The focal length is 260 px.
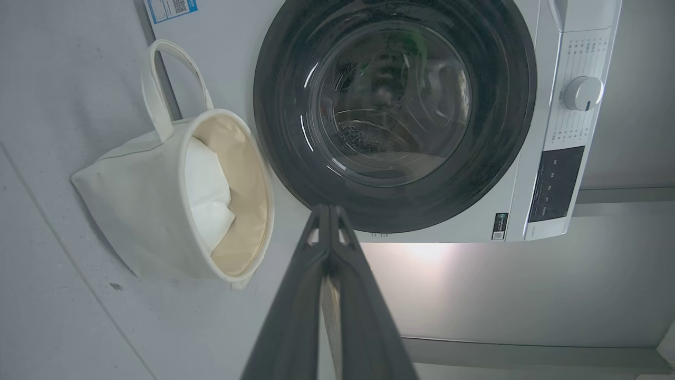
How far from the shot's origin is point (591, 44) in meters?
0.368

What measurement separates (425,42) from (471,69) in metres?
0.088

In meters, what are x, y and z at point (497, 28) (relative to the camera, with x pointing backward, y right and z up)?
(-0.366, 0.233, 0.224)

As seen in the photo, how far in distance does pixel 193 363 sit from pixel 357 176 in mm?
620

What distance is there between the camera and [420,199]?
516 millimetres

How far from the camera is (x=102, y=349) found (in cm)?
41.9

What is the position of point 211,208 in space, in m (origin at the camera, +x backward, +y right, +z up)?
(-0.555, -0.269, -0.055)

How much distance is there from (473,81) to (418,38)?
0.116 meters

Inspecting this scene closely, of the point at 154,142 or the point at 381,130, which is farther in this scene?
the point at 381,130

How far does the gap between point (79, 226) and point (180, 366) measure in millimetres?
406

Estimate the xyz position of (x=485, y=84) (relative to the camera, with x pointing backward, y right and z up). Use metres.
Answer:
(-0.413, 0.241, 0.159)

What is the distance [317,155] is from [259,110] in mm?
139

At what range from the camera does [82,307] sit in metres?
0.397

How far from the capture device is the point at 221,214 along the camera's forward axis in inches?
22.92

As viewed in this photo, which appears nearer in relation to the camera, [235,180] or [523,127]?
[523,127]

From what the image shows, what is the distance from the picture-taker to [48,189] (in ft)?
1.193

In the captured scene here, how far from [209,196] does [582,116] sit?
708 mm

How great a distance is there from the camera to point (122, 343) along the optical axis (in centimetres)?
45.8

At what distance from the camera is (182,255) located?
0.381m

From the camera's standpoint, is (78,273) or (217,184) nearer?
(78,273)

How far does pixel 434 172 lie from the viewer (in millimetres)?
498
